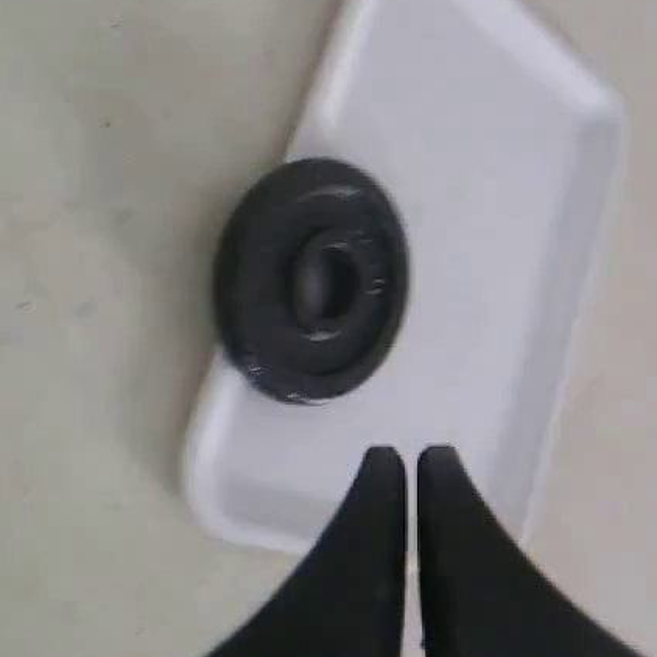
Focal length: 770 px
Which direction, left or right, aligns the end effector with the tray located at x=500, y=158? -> right
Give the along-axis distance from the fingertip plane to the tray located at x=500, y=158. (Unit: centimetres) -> 28.6
